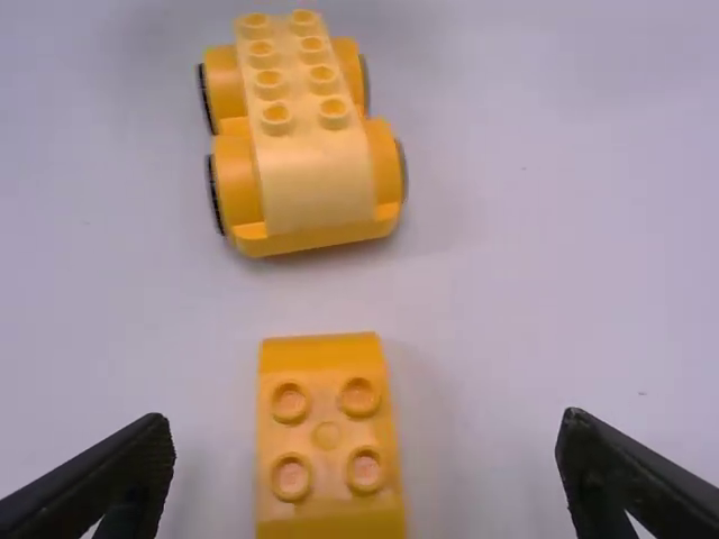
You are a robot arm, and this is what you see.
Tell which is farther away: the four-studded block seen at column 328, row 439 or pixel column 380, row 312.

pixel column 380, row 312

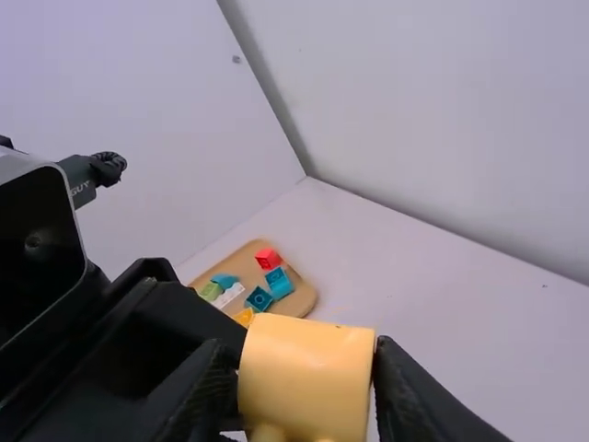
Tell which is farther away: the yellow block seen at column 306, row 374 or pixel column 456, row 75.

pixel column 456, row 75

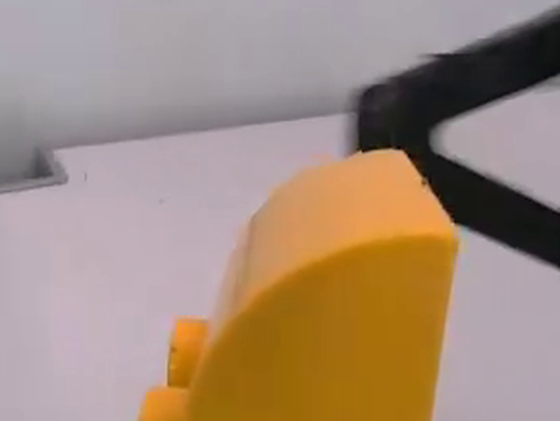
Tell which is farther away: pixel column 70, row 131 or pixel column 2, row 339.

pixel column 70, row 131

